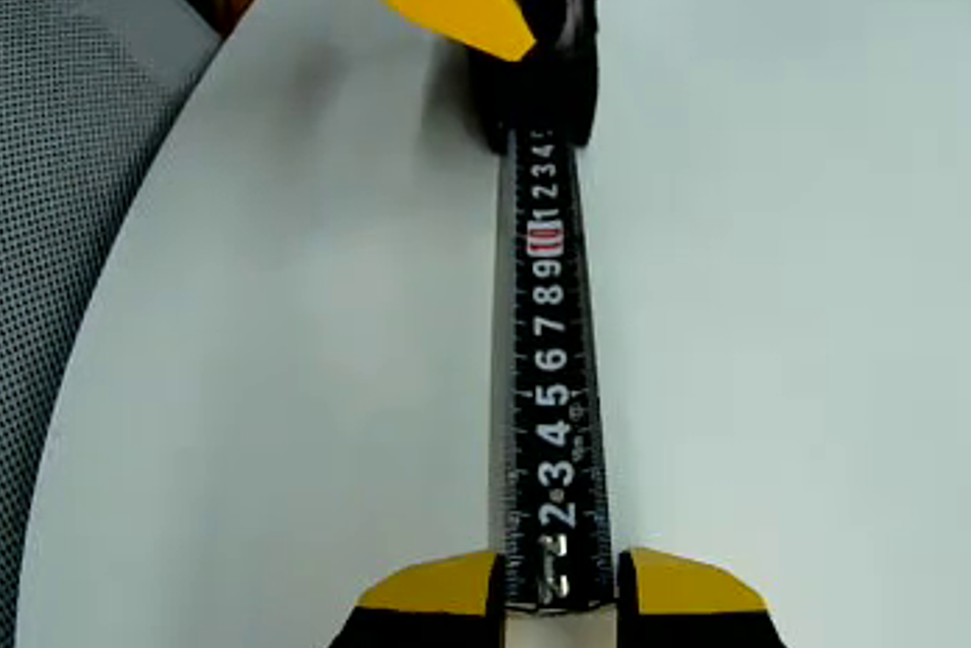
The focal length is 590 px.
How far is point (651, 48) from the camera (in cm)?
25.3
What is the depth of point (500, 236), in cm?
18.3
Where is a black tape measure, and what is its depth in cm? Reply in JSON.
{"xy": [559, 512], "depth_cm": 12.1}
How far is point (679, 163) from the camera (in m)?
0.210
